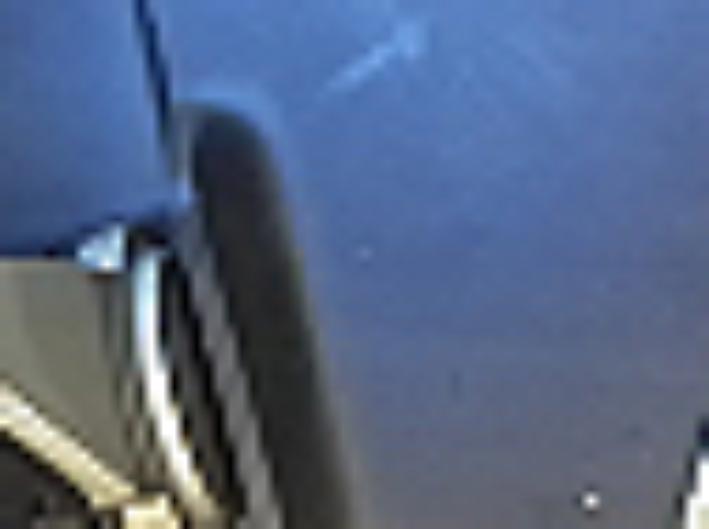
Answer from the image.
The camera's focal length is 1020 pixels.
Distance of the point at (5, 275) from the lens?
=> 27.2 centimeters
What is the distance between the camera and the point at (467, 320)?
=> 38.8 centimeters
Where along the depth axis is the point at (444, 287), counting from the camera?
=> 39.0 centimeters
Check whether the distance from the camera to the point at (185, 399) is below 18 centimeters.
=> No
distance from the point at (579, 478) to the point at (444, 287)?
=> 8.0 centimeters
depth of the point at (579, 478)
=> 37.6 centimeters
